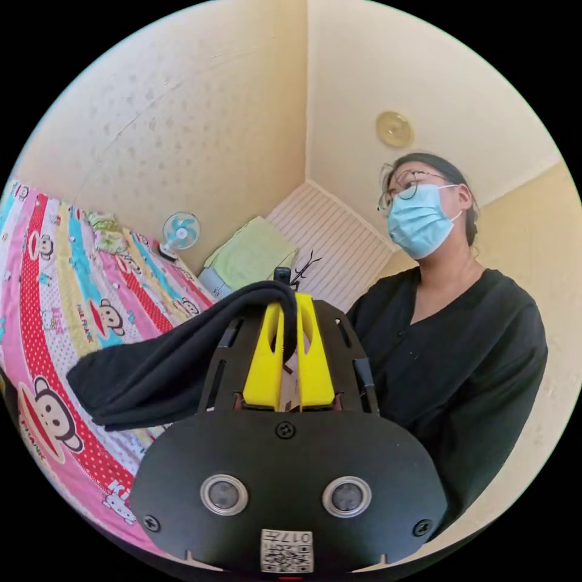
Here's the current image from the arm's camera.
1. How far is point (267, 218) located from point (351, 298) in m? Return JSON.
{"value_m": 1.99}
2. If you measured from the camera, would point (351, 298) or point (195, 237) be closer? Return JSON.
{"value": "point (195, 237)"}
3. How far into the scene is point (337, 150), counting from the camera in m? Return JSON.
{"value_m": 1.83}
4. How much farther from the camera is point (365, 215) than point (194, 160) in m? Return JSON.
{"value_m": 1.74}
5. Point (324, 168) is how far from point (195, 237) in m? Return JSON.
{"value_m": 2.32}
